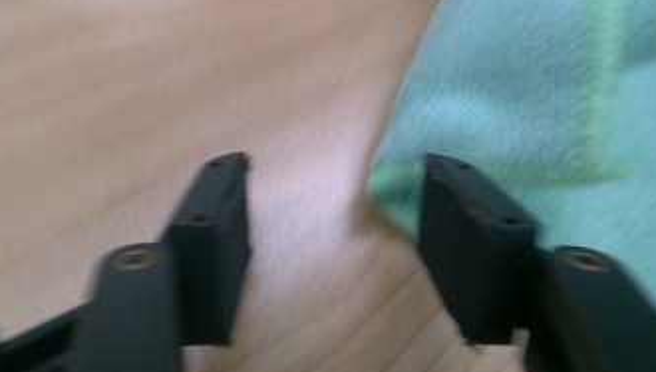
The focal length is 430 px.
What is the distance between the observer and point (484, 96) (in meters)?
0.123

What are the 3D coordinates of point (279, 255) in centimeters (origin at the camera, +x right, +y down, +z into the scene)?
(-1.3, 1.9, 11.7)

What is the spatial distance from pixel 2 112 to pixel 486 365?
15.3 cm

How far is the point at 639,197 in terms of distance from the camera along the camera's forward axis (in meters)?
0.128

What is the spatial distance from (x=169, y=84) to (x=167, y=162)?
2.7 centimetres

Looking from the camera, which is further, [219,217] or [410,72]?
[410,72]

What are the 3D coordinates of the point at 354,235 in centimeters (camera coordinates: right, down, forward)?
(0.7, 1.4, 12.3)

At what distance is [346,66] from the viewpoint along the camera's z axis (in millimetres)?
147

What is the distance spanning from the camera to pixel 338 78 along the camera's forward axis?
0.144 m

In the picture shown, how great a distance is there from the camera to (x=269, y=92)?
0.138m

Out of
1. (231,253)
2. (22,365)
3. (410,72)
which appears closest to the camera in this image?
(22,365)

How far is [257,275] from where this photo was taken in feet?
0.374

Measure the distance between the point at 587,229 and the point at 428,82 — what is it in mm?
59

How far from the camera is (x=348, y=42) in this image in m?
0.151

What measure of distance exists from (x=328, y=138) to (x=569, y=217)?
7.0 cm

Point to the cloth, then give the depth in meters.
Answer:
(585, 76), 0.121 meters

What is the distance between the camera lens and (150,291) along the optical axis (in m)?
0.063

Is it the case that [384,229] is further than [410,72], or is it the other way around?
[410,72]
